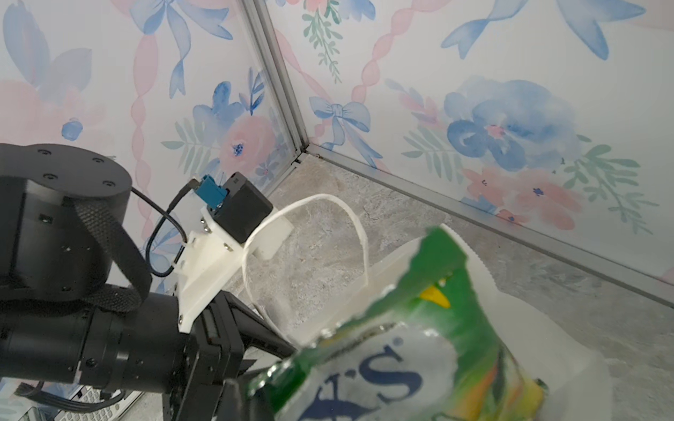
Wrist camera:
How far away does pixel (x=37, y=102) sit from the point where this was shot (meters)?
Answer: 0.393 meters.
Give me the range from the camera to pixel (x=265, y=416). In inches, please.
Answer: 3.0 inches.
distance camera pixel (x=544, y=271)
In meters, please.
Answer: 0.564 meters.
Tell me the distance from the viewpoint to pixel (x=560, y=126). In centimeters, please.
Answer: 49.0 centimeters.
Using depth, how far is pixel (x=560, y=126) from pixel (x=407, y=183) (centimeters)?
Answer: 25.5 centimeters.
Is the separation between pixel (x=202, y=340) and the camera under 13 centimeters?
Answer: No.
